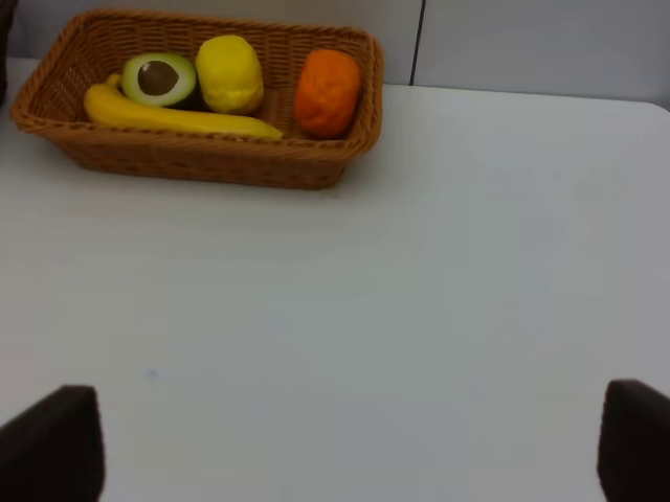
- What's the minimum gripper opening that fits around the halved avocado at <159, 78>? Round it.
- Approx. 7 cm
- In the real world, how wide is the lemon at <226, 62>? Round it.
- Approx. 6 cm
